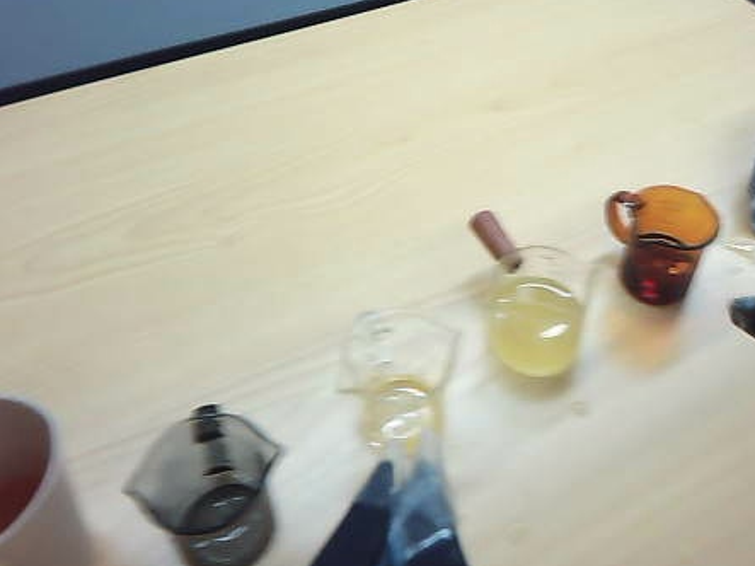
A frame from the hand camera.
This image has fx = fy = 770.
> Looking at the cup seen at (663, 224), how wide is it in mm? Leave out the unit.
57
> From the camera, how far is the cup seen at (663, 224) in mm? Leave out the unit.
510
